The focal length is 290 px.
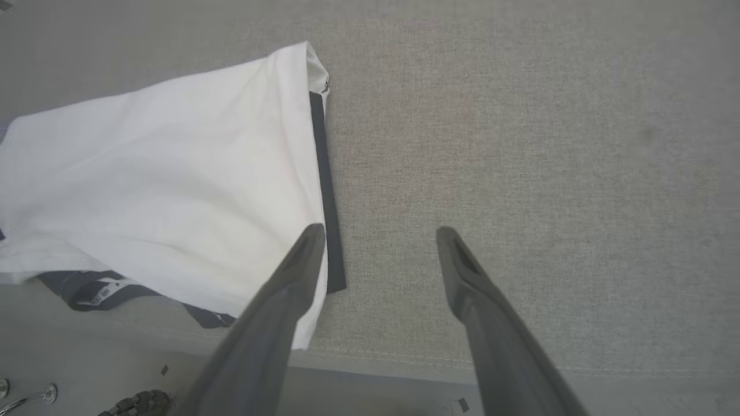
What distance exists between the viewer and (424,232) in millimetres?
198

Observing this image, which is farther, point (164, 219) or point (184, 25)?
point (184, 25)

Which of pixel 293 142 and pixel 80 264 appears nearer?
pixel 293 142

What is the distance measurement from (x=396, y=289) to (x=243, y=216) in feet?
0.393

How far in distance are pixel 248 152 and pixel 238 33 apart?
144 millimetres

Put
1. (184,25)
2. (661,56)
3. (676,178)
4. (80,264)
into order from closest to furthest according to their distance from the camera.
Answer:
(676,178)
(661,56)
(80,264)
(184,25)

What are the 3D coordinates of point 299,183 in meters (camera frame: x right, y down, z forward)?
(-0.049, -0.016, 0.195)

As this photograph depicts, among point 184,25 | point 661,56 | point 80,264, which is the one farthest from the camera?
point 184,25

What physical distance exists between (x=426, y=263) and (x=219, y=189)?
0.518 feet

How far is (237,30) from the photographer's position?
0.267 metres

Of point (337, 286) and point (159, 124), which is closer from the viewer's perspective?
point (337, 286)

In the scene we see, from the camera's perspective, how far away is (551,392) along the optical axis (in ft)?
0.174

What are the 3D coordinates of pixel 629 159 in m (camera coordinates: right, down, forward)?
(0.170, -0.031, 0.184)

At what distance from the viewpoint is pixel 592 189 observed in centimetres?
18.4

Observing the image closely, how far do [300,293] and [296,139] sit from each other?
0.140 m

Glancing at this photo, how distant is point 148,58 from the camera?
0.282 meters

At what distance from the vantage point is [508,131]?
200 millimetres

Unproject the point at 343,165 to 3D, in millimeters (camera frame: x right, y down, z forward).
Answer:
(-21, -31, 216)

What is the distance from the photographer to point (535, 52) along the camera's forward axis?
210mm

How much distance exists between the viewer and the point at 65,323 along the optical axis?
0.266m

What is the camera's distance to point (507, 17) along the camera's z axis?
0.723ft

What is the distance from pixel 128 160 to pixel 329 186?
17.0 cm

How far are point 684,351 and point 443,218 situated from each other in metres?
0.162
